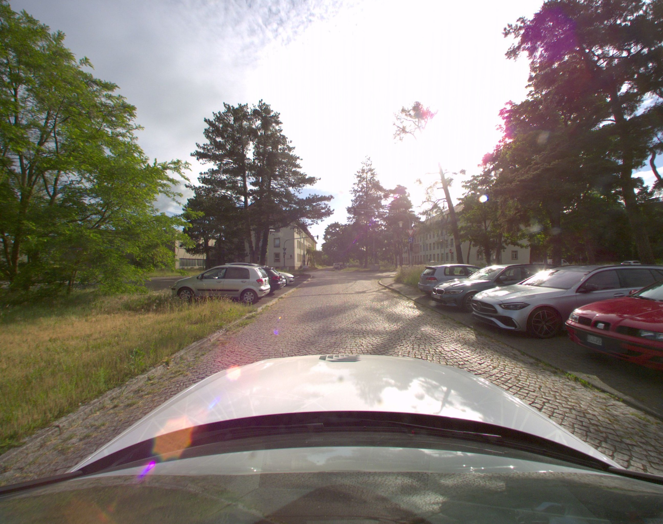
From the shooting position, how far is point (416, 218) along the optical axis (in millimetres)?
45565

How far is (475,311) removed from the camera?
600 cm

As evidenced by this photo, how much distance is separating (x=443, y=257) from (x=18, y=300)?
7476cm

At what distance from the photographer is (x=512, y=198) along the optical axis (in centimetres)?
1282

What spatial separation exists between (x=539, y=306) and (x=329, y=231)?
65.7m

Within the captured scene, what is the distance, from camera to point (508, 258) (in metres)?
58.8

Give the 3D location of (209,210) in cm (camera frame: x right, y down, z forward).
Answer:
(-1213, -470, 2382)

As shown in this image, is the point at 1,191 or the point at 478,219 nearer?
the point at 1,191

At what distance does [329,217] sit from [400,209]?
19.2 meters

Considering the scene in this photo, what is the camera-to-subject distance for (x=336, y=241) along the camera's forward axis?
65457 mm

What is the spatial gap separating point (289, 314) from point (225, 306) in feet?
6.36

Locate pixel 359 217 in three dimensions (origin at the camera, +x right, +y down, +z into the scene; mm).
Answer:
(5296, -9573, 55391)

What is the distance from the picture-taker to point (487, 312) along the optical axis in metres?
5.77

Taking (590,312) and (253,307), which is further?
(253,307)

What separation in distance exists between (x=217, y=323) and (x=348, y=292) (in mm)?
8269

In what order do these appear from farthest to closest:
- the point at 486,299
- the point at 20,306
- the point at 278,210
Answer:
the point at 278,210, the point at 20,306, the point at 486,299

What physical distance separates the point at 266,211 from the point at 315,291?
1625cm

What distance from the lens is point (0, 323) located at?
19.7 feet

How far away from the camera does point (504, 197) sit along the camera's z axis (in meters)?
12.0

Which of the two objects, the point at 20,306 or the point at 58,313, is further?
the point at 20,306

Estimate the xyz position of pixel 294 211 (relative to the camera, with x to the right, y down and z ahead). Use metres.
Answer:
(-4.49, -5.20, 26.99)

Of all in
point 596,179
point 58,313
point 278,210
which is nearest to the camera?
point 58,313

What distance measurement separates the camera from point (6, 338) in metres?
5.00
